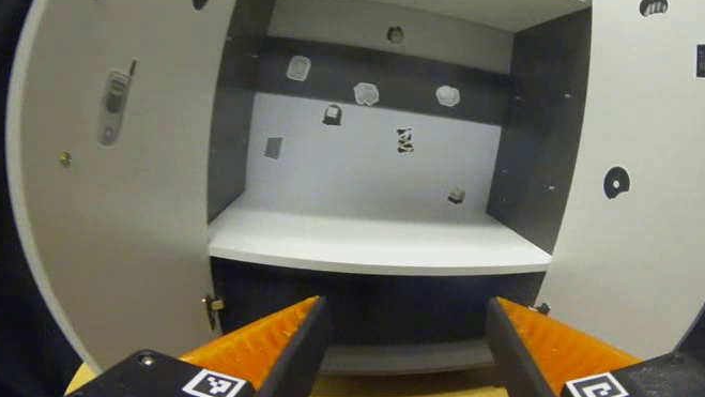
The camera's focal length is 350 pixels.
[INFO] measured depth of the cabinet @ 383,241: 47.8 cm.
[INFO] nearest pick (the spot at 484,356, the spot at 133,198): The spot at 133,198.
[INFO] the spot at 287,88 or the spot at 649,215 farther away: The spot at 287,88.
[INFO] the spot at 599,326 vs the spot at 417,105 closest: The spot at 599,326.
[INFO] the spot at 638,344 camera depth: 23.8 cm.
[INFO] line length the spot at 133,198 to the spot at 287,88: 44.9 cm.
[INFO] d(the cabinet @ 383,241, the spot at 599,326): 31.8 cm.
